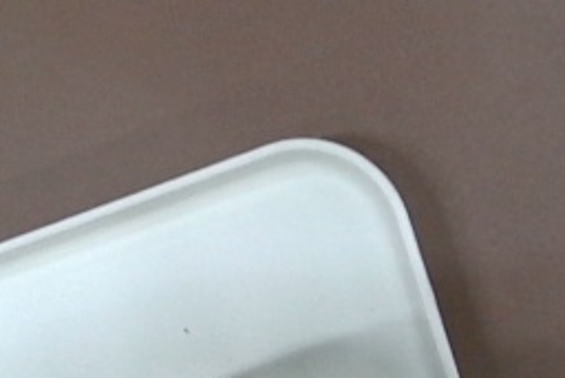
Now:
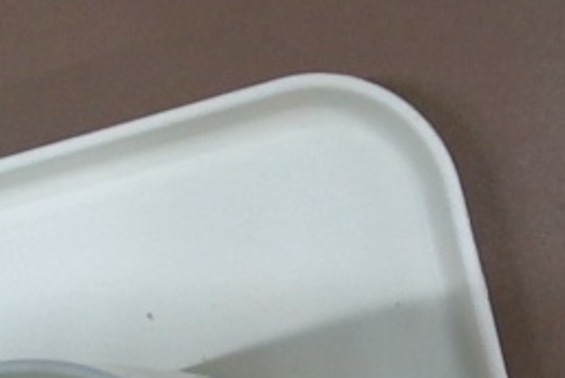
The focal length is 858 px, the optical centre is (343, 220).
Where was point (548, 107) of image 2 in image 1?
[476, 147]
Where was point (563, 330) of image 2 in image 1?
[500, 320]
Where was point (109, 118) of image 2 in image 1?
[142, 179]
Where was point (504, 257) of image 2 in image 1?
[451, 267]
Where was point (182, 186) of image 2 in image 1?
[201, 229]
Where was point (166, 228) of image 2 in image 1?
[192, 263]
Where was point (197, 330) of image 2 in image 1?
[222, 339]
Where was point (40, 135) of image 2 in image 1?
[91, 197]
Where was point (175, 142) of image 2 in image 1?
[193, 196]
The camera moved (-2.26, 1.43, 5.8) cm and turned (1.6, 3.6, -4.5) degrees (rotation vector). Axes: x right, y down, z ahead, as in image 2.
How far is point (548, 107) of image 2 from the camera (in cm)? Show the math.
In image 1: (476, 147)
Lens distortion: small
With the camera's turn undone = (476, 147) rotated by (-1.6, -3.6, 4.5) degrees = (425, 180)
Parallax in x = 425 - 548 = -123 px
Pixels from centre = 425 - 343 = 82 px
Depth = (focal length * move right - pixels from centre * move ahead) / parallax = (858 * (-2.26) - 82 * 5.8) / (-123) = (-1939.08 - 475.6) / (-123) = -2414.68 / (-123) = 19.6 cm
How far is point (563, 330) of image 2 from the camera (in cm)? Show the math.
In image 1: (500, 320)
Lens distortion: small
With the camera's turn undone = (500, 320) rotated by (-1.6, -3.6, 4.5) degrees = (436, 353)
Parallax in x = 436 - 563 = -127 px
Pixels from centre = 436 - 343 = 93 px
Depth = (focal length * move right - pixels from centre * move ahead) / parallax = (858 * (-2.26) - 93 * 5.8) / (-127) = (-1939.08 - 539.4) / (-127) = -2478.48 / (-127) = 19.5 cm
